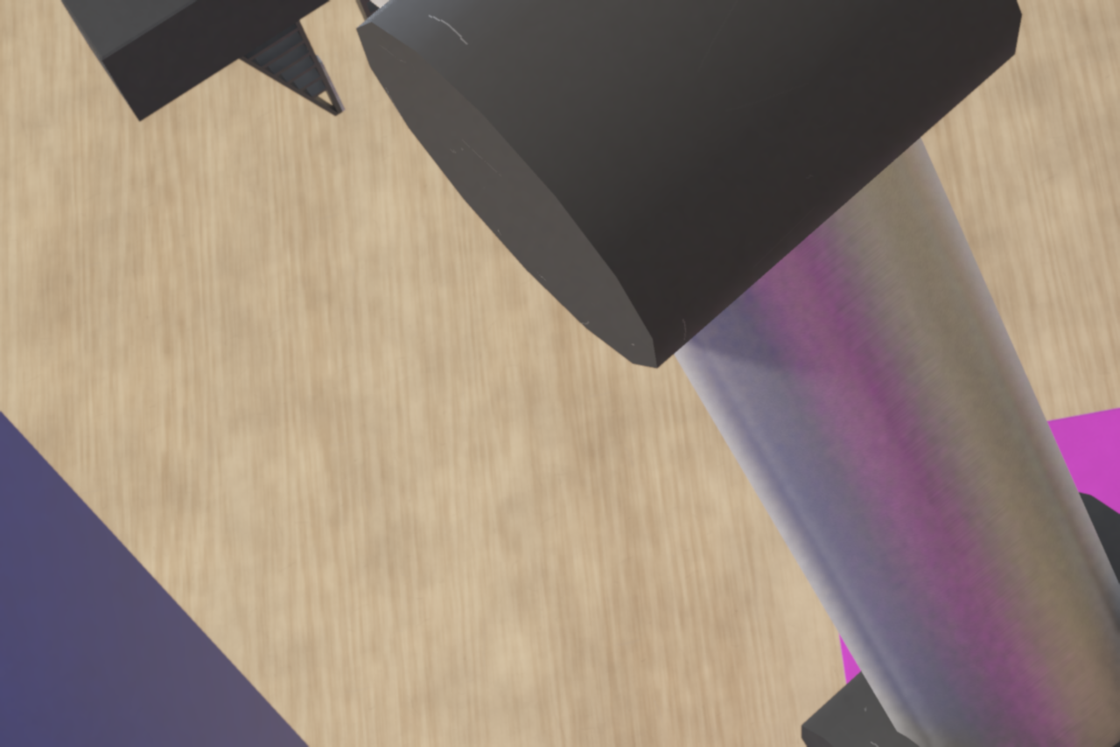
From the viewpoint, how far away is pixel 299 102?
2252mm

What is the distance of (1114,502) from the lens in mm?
1131

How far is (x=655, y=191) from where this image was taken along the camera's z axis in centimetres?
61.5

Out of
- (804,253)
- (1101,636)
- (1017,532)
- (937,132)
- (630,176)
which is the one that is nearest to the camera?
(630,176)

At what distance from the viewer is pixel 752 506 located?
201.5 centimetres

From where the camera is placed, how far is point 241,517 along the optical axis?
6.901 ft

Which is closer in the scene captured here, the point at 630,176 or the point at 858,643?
the point at 630,176

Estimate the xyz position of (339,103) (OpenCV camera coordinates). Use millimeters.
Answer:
(-81, -98, 1079)

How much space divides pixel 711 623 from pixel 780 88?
4.539 ft

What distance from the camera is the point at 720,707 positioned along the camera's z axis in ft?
6.42

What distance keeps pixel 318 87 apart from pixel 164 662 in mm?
283

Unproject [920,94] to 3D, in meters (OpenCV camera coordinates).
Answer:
(0.078, -0.060, 0.642)

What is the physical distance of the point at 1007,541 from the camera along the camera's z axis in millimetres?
768

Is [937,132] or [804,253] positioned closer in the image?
[804,253]

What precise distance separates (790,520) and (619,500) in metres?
1.28

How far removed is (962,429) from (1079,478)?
0.42m

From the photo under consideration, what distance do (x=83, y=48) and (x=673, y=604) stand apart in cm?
69.2

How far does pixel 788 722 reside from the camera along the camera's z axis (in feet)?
6.37

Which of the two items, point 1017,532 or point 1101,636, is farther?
point 1101,636

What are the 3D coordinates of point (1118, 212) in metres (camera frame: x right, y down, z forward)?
(0.387, -0.112, 2.050)

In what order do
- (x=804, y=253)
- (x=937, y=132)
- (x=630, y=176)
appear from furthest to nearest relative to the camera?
(x=937, y=132) → (x=804, y=253) → (x=630, y=176)

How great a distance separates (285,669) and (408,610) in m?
0.09

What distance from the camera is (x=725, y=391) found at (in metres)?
0.71
